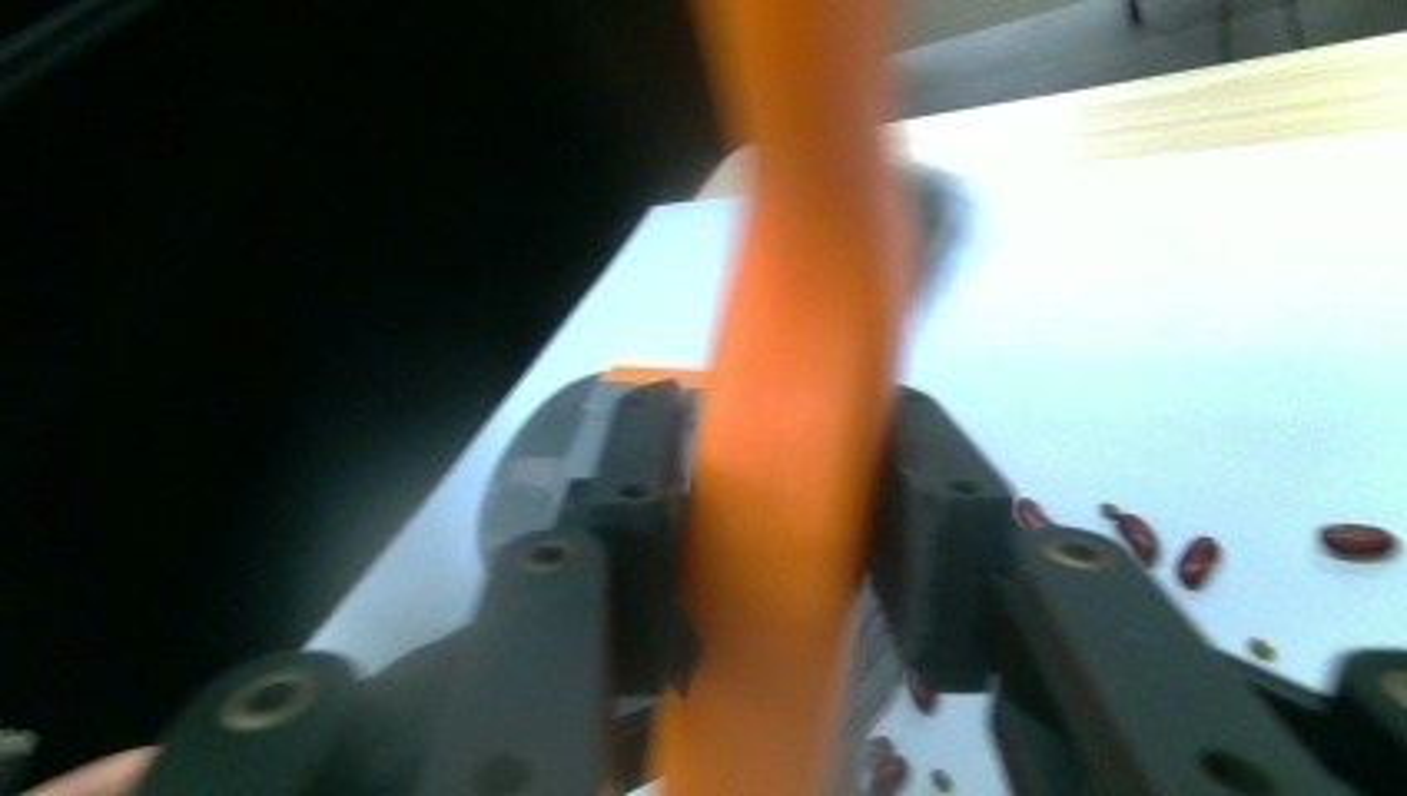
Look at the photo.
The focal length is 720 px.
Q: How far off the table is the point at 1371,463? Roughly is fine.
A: about 0 in
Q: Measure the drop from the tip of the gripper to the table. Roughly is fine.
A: about 6 in
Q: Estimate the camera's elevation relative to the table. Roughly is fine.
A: about 9 in
